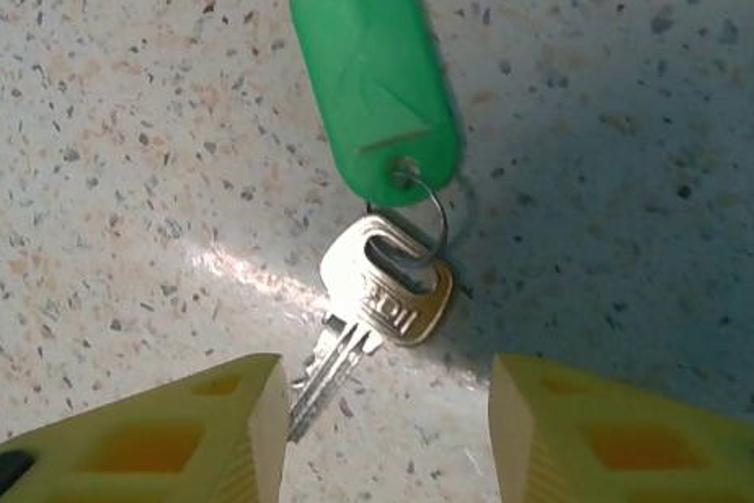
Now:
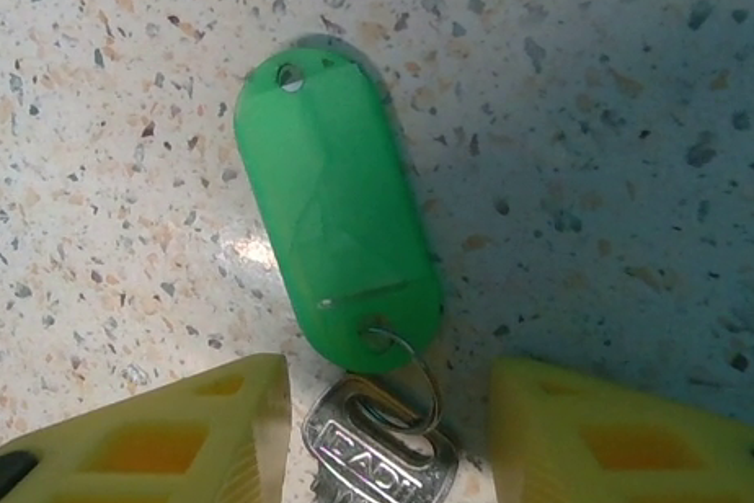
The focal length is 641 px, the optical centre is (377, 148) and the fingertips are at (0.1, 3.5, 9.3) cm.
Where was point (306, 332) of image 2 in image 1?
[337, 172]
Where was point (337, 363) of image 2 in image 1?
[361, 198]
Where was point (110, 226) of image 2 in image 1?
[163, 92]
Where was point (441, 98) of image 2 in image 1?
out of view
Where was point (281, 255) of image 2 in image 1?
[324, 106]
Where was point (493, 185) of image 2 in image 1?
[499, 49]
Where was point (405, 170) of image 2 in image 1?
[429, 38]
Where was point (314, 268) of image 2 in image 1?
[351, 116]
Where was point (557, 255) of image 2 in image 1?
[546, 106]
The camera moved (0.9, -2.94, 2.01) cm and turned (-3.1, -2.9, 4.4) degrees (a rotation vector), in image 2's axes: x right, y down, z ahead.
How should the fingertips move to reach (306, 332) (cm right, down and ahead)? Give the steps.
In image 1: (337, 172)
Lens distortion: small
With the camera's turn undone = (337, 172) rotated by (3.1, 2.9, -4.4) degrees = (370, 139)
Parallax in y = 139 − 332 = -193 px
Pixels from centre = 139 − 148 = -9 px
Depth = (focal length × move down − pixels from centre × move ahead) ÷ parallax = (641 × (-2.94) − (-9) × 2.01) ÷ (-193) = (-1884.54 − (-18.09)) ÷ (-193) = -1866.45 ÷ (-193) = 9.7 cm
Right of the camera = (x − centre x) × depth ÷ focal length = (306 − 377) × 9.7 ÷ 641 = -1.1 cm
Down from the camera = (y − centre y) × depth ÷ focal length = (332 − 148) × 9.7 ÷ 641 = 2.8 cm
Offset = (right, down, depth) − fingertips = (-1.1, 2.8, 9.7) − (0.1, 3.5, 9.3) = (-1.2, -0.7, 0.4) cm
Between the fingers? maybe
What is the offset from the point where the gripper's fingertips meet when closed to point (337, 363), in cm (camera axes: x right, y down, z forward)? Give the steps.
In image 1: (361, 198)
Lens distortion: small
With the camera's turn undone = (361, 198) rotated by (3.1, 2.9, -4.4) degrees = (396, 163)
Parallax in y = 163 − 363 = -200 px
Pixels from centre = 163 − 148 = 15 px
Depth = (focal length × move down − pixels from centre × move ahead) ÷ parallax = (641 × (-2.94) − 15 × 2.01) ÷ (-200) = (-1884.54 − 30.15) ÷ (-200) = -1914.69 ÷ (-200) = 9.6 cm
Right of the camera = (x − centre x) × depth ÷ focal length = (337 − 377) × 9.6 ÷ 641 = -0.6 cm
Down from the camera = (y − centre y) × depth ÷ focal length = (363 − 148) × 9.6 ÷ 641 = 3.2 cm
Offset = (right, down, depth) − fingertips = (-0.6, 3.2, 9.6) − (0.1, 3.5, 9.3) = (-0.7, -0.3, 0.3) cm
Between the fingers? yes
